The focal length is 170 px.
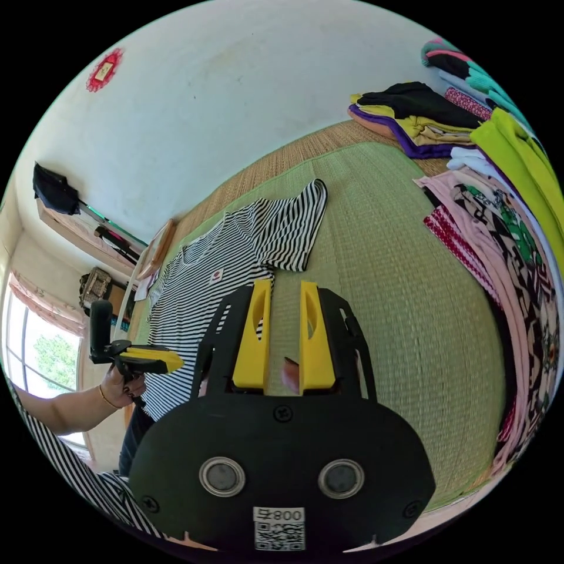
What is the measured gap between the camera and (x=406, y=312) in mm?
151

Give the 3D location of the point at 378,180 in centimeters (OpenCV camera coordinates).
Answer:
(17.8, -19.7, 23.7)

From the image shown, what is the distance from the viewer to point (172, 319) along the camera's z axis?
1.410ft

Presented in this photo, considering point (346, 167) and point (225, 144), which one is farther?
point (225, 144)

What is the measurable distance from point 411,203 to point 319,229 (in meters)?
0.16

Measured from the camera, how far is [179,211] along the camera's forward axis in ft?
2.69

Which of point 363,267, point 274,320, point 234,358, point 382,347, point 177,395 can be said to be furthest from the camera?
point 177,395

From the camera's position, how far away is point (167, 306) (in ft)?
1.59

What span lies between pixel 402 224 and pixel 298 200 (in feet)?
0.63

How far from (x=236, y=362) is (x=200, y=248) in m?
0.52

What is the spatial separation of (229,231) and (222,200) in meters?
0.28

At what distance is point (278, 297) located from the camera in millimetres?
253

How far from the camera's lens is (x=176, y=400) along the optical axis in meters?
0.28

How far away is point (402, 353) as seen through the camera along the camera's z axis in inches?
5.40

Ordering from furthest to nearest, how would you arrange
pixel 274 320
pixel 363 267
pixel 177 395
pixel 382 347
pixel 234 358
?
1. pixel 177 395
2. pixel 274 320
3. pixel 363 267
4. pixel 382 347
5. pixel 234 358

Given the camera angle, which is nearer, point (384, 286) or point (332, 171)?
point (384, 286)

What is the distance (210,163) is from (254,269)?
2.145ft

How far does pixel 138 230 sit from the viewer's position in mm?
915

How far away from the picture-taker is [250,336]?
0.250 ft

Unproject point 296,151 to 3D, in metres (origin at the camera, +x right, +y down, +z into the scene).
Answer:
(0.051, -0.461, 0.452)

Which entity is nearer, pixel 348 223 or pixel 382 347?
pixel 382 347

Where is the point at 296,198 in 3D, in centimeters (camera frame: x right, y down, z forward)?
(3.0, -17.6, 30.4)

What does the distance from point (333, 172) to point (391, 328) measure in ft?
1.10
